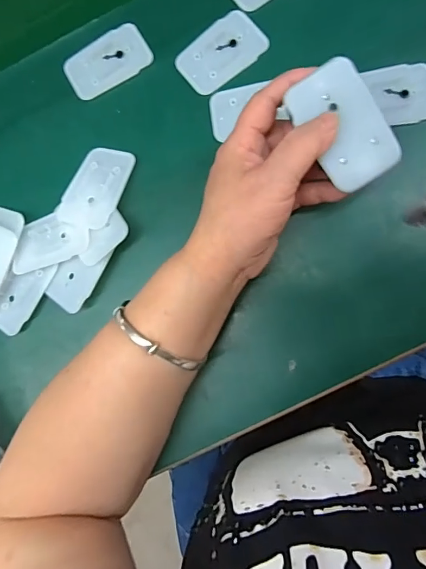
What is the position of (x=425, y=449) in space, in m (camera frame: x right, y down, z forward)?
(0.120, 0.091, 0.265)

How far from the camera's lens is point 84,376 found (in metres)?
0.254

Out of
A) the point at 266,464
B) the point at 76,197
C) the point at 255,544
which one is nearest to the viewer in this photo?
the point at 255,544

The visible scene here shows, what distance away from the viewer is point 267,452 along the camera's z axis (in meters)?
0.281

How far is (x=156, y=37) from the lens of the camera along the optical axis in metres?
0.331

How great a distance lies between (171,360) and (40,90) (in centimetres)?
25.1

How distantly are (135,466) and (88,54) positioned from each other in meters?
0.311

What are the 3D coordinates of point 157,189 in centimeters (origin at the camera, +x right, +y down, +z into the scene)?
(-4.4, -7.5, 32.9)

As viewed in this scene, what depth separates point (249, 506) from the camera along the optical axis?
248 mm

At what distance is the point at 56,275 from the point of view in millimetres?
330

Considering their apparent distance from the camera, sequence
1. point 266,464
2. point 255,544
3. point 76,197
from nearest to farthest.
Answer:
point 255,544 < point 266,464 < point 76,197

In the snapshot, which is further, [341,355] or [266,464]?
[341,355]

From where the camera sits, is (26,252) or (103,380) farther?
(26,252)

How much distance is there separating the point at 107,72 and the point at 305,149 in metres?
0.205

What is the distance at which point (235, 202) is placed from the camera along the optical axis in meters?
0.234

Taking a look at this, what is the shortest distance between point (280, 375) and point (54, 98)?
11.26 inches

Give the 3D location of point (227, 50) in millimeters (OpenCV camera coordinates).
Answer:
(11, -190, 328)

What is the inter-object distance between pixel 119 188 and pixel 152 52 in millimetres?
119

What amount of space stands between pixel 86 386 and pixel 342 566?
5.99 inches

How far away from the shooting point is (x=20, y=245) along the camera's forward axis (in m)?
0.330

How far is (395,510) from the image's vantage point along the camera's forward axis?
0.806 feet

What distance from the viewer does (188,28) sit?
1.081ft

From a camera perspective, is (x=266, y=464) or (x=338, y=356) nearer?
(x=266, y=464)
